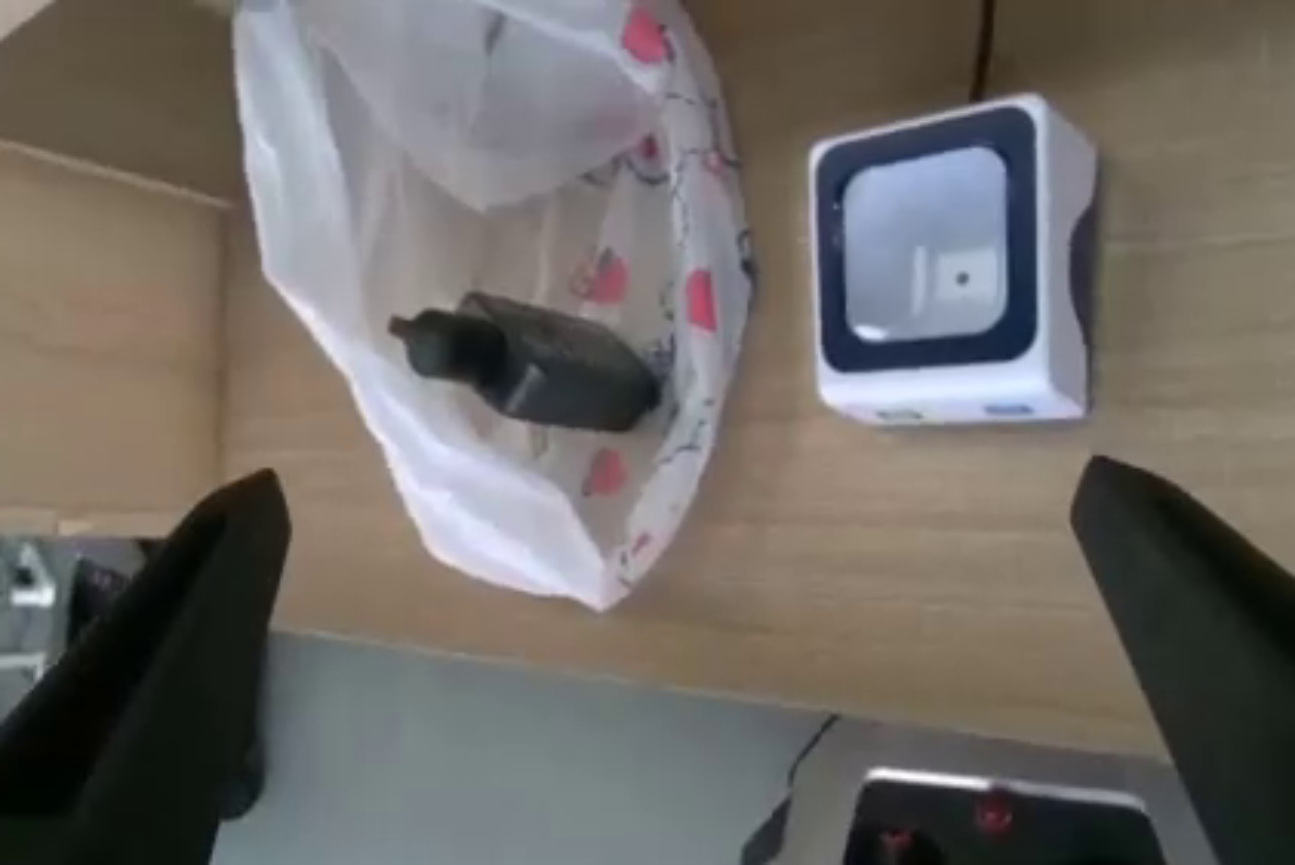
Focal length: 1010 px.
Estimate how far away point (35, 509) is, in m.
0.741
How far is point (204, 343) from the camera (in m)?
0.814
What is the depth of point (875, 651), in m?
0.458
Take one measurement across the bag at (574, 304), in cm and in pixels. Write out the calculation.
Actual size ≈ 22.2 cm
Opposite edges: (290, 304), (749, 304)
Size in the image = 749 - 290 = 459 px
